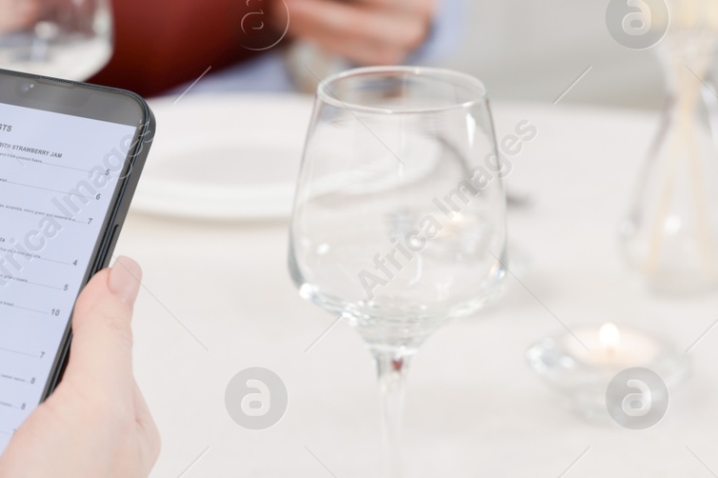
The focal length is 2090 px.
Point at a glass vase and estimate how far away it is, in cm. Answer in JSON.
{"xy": [686, 181], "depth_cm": 96.2}
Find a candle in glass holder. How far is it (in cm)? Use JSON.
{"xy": [600, 363], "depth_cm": 88.8}
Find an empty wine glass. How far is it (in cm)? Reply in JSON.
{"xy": [399, 279], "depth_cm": 75.3}
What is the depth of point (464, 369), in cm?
90.3
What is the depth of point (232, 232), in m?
1.053
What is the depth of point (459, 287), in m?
0.743
